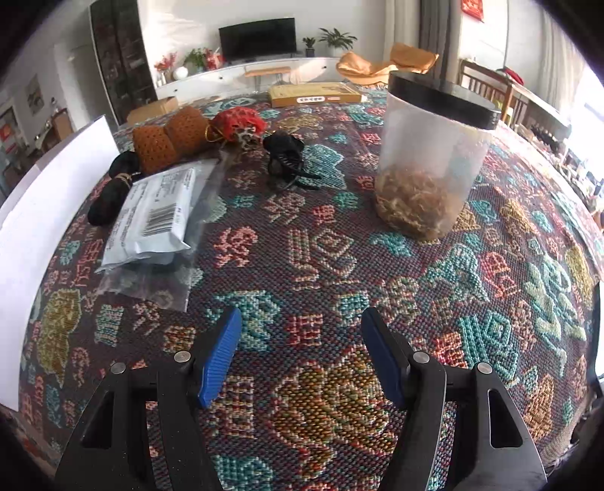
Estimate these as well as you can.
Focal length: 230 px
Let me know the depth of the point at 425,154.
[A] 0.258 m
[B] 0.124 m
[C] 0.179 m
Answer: B
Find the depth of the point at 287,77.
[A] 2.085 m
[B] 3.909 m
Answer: A
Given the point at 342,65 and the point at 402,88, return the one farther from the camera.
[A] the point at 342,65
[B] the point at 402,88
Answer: A
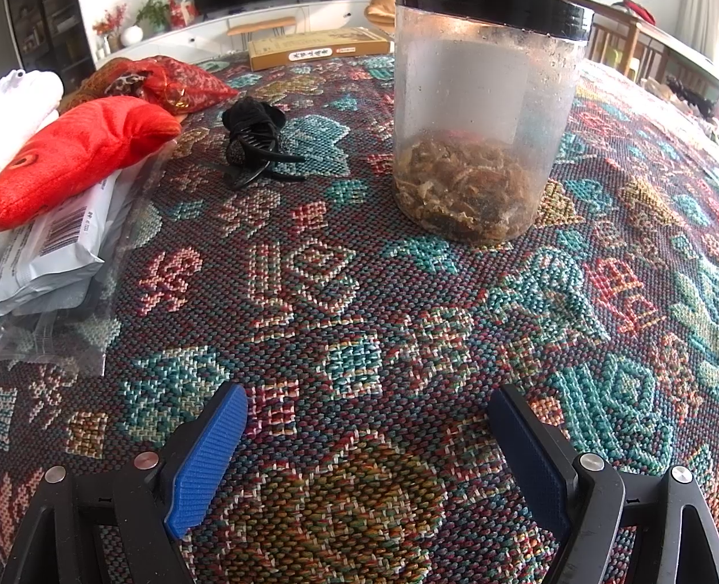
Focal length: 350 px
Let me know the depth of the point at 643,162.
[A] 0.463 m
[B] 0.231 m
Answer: B
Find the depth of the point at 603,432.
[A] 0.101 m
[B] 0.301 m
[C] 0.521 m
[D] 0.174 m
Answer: A
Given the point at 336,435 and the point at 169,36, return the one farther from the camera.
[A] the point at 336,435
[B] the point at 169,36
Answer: B
